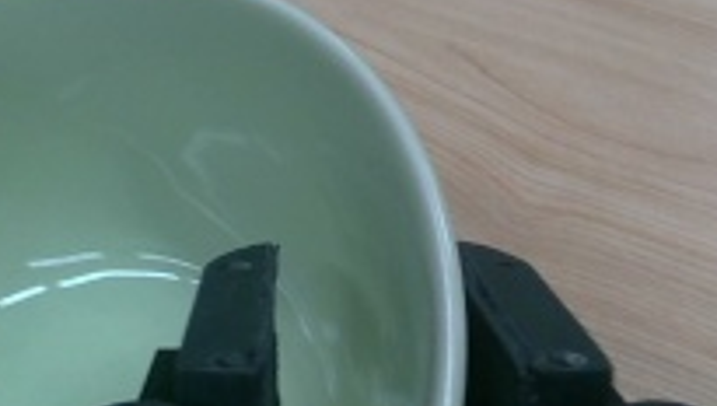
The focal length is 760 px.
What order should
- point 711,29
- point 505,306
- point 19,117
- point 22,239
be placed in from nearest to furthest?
point 505,306 < point 19,117 < point 22,239 < point 711,29

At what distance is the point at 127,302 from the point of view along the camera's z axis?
0.514 feet

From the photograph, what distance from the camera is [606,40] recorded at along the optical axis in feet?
0.840

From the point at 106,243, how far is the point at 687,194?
0.515ft

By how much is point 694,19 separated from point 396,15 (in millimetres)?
96

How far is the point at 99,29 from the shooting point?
0.364 feet

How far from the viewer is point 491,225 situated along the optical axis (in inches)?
8.45

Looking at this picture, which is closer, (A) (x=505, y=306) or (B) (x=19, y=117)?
(A) (x=505, y=306)

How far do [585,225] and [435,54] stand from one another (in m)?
0.079

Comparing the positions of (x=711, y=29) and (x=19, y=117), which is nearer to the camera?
(x=19, y=117)

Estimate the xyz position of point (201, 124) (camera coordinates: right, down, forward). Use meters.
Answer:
(-0.026, -0.013, 0.126)

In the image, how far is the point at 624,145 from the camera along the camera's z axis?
0.229 metres

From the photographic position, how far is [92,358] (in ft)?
0.507

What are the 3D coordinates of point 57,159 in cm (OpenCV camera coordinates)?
(-5.4, -0.8, 13.3)

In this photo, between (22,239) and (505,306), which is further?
(22,239)

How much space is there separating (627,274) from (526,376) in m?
0.144

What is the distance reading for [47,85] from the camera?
11.9 centimetres

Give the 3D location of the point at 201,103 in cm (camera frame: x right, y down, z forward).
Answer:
(-2.5, -1.6, 12.2)

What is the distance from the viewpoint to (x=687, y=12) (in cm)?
26.2

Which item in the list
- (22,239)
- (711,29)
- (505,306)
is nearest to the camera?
(505,306)

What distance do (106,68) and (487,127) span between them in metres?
0.142

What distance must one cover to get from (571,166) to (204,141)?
0.130 m

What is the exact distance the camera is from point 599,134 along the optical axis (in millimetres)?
232
